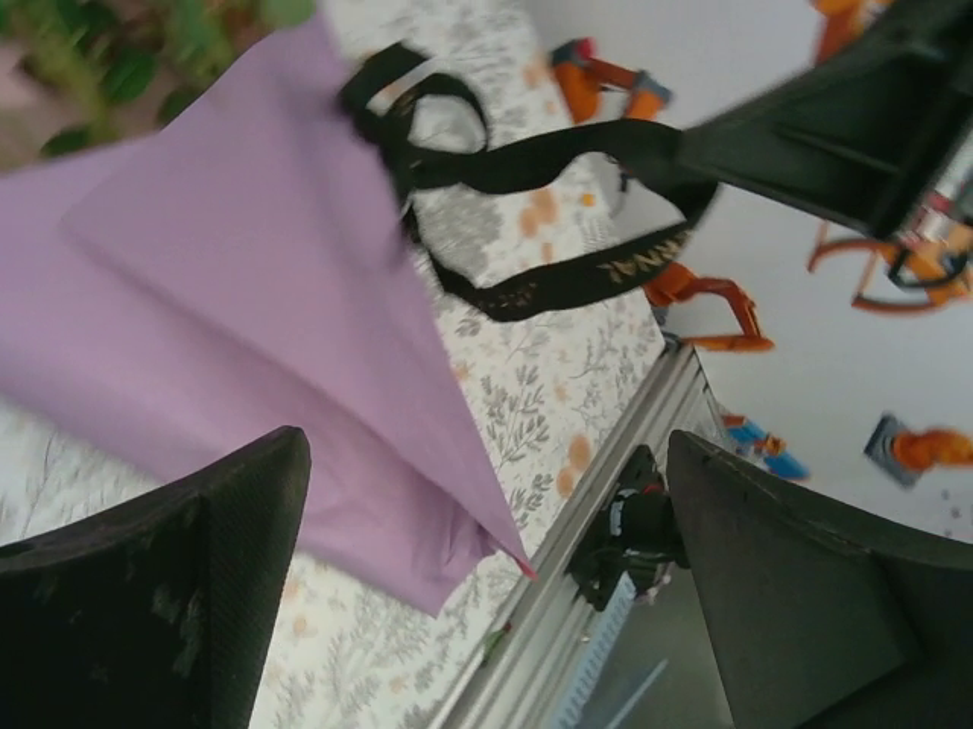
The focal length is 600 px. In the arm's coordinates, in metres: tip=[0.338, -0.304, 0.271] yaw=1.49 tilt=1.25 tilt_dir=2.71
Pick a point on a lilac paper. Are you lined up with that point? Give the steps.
Lilac paper: at (224, 295)
Going straight down, the gripper lands at: (154, 474)
Error right in the picture ~ 0.004 m
Error up in the picture ~ 0.091 m
Picture right, in the arm's axes = (cos(yaw), sin(yaw)) = (cos(1.49), sin(1.49)) = (0.081, 0.997)
Picture up, in the arm's axes = (-sin(yaw), cos(yaw)) = (-0.997, 0.081)
Move = error right * picture right + error up * picture up = 0.004 * (0.081, 0.997) + 0.091 * (-0.997, 0.081) = (-0.090, 0.011) m
Target = tip + move = (0.338, -0.304) + (-0.090, 0.011) = (0.248, -0.293) m
Distance to move = sqrt((-0.090)**2 + 0.011**2) = 0.091 m
Lined up (within 0.02 m)? 0.091 >= 0.02, so no
